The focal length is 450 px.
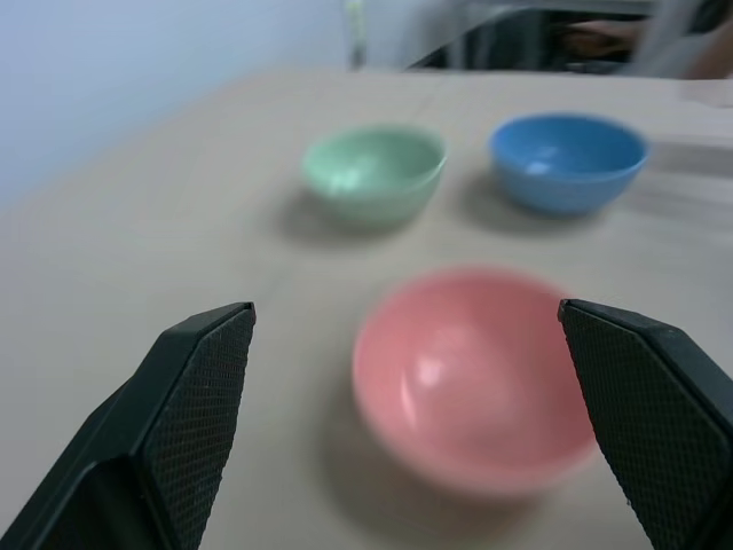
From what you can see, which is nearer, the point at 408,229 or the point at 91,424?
the point at 91,424

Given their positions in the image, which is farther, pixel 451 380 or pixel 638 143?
pixel 638 143

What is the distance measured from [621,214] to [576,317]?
342 millimetres

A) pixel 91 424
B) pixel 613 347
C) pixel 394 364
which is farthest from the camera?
pixel 394 364

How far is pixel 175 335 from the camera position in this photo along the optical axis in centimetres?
7.6

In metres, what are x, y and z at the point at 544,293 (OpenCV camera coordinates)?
(0.104, 0.010, 0.263)

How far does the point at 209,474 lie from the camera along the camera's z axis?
2.91 inches

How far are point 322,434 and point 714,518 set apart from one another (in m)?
0.213

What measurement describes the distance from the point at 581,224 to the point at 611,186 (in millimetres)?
39

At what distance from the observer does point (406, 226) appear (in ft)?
1.309

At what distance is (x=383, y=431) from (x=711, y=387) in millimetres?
168

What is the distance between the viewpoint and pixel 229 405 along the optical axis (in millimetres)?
85

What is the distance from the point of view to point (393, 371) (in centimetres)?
26.4

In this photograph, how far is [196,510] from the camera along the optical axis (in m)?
0.069

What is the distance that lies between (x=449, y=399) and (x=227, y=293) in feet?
0.619

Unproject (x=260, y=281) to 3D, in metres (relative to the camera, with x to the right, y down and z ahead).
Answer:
(-0.084, 0.003, 0.360)

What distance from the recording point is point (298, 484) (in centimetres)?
23.5

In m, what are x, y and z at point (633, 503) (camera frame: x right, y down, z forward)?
(0.046, 0.039, 0.076)

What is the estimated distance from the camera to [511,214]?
397 mm

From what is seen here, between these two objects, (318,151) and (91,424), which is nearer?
(91,424)

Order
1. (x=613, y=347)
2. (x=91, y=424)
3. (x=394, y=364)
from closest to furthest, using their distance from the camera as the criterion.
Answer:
(x=91, y=424) → (x=613, y=347) → (x=394, y=364)

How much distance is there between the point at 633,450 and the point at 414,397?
19.5cm

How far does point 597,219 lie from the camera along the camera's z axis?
0.382m
